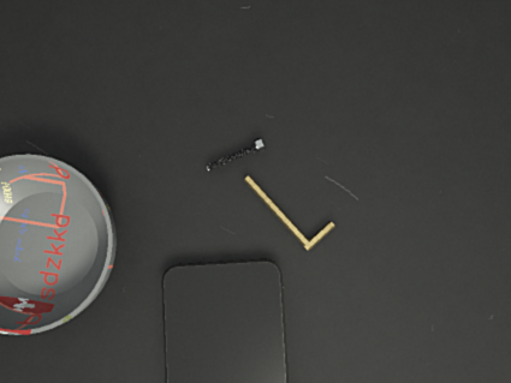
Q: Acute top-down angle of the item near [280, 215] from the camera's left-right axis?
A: 48°
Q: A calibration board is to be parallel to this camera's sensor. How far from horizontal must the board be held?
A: 8°
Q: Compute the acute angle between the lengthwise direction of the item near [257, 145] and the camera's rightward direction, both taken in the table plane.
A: 24°
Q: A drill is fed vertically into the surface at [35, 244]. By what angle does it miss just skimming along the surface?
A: 90°
